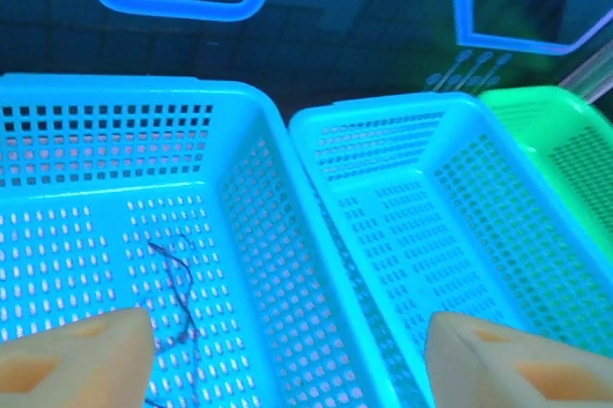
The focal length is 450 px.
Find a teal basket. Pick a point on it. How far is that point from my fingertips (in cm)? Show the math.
Where the fingertips would meet: at (289, 333), depth ≈ 9.3 cm
Teal basket: at (50, 179), depth ≈ 36.9 cm
Ahead = object depth - fingertip depth = 36.9 - 9.3 = 27.6 cm
Right of the fingertips ≈ -19.3 cm
Down from the fingertips ≈ -2.5 cm
Total distance = sqrt(ahead^2 + right^2 + down^2) = sqrt(27.6^2 + (-19.3)^2 + (-2.5)^2) = 33.8 cm
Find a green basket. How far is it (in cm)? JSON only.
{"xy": [592, 168], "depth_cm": 63.2}
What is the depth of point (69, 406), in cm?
6.2
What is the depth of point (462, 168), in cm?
51.8
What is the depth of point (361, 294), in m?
0.320
